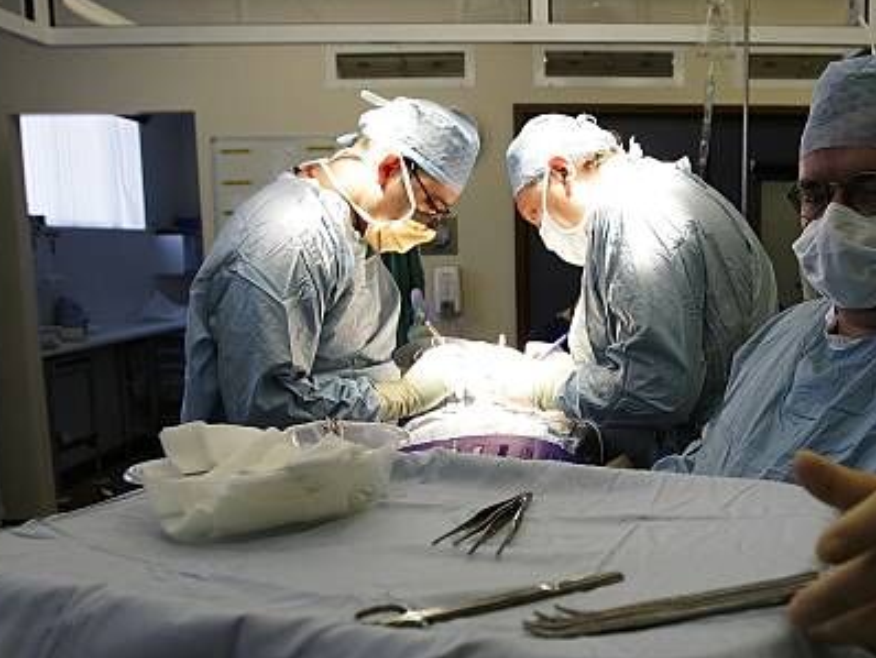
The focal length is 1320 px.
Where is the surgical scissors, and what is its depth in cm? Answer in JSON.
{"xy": [483, 601], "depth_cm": 92.9}
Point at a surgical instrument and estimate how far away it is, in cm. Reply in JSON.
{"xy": [665, 608], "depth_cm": 90.4}
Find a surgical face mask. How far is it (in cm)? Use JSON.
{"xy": [863, 254], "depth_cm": 164.2}
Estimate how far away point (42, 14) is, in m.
2.034
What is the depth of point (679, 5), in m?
2.130
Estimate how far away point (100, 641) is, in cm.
93.0
